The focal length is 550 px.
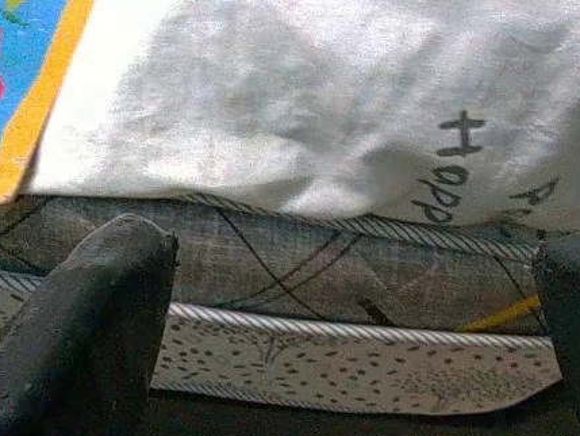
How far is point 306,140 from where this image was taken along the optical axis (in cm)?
23.5

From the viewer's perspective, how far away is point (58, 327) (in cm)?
6.3

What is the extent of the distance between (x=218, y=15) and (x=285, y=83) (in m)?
0.037

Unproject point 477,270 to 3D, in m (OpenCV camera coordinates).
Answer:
(0.099, 0.027, 0.287)

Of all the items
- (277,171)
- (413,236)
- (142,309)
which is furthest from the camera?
(413,236)

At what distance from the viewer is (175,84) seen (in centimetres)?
23.1

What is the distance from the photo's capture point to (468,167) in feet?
0.724

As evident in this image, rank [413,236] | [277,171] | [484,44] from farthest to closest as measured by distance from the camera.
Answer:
[413,236] → [277,171] → [484,44]

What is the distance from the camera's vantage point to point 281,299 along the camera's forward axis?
29.2 centimetres

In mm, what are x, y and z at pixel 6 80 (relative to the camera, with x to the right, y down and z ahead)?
(-128, -62, 256)

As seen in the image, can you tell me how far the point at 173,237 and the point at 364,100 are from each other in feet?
0.448

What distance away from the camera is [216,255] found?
271 mm

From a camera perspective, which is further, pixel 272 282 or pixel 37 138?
pixel 272 282

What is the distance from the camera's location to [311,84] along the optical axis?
0.222m

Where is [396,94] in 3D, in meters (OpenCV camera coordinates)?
(0.041, -0.048, 0.212)

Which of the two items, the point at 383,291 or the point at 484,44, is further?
the point at 383,291

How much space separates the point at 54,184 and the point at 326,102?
12.5 cm

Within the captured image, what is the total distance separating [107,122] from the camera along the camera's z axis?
0.780 ft

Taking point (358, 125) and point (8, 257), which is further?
point (8, 257)

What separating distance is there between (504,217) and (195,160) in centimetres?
14.6

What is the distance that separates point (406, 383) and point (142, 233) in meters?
0.331

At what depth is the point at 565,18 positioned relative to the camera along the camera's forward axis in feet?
0.624

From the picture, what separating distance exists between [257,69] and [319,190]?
5.9 centimetres
